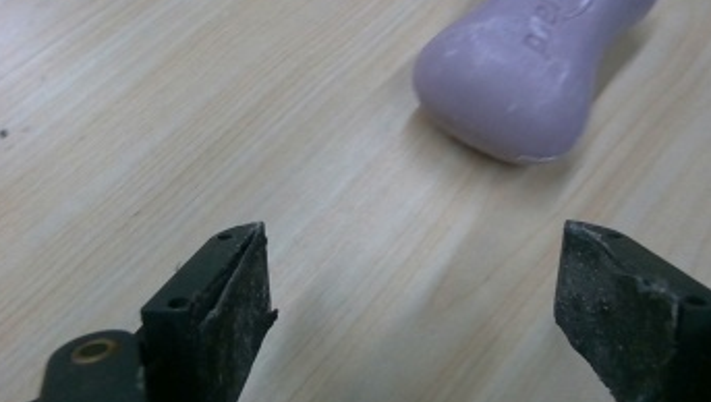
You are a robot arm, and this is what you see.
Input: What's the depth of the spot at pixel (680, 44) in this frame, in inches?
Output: Relative to the camera, the spot at pixel (680, 44) sits at a depth of 6.3 inches.
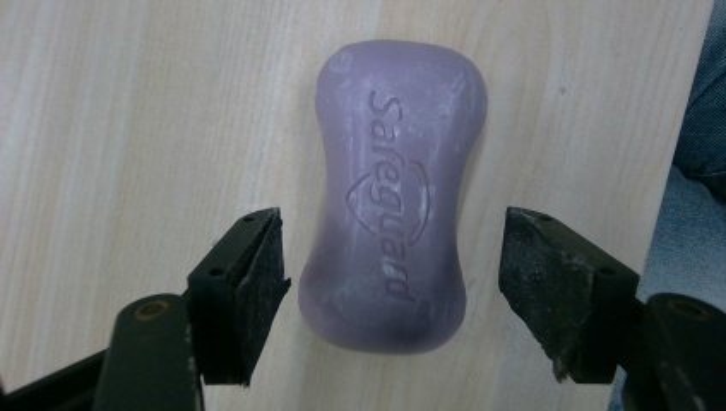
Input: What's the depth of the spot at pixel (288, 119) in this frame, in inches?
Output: Relative to the camera, the spot at pixel (288, 119) sits at a depth of 5.2 inches.
